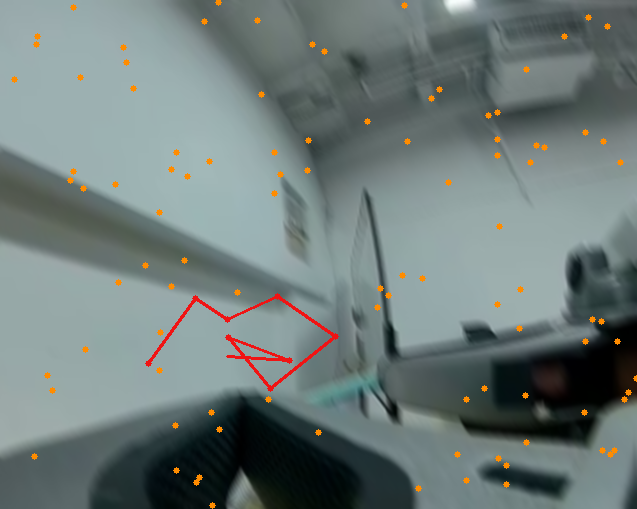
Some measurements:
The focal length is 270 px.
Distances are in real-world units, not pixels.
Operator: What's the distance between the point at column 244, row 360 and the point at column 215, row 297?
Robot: 39cm
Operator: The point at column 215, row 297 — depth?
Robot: 118cm
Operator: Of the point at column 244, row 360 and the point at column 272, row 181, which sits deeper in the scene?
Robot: The point at column 272, row 181
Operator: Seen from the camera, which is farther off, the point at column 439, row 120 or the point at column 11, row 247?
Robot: The point at column 439, row 120
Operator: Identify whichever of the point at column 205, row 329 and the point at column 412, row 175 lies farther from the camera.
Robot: The point at column 412, row 175
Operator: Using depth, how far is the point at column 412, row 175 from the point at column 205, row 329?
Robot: 231cm
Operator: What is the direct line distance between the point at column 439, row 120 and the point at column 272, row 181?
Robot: 197cm
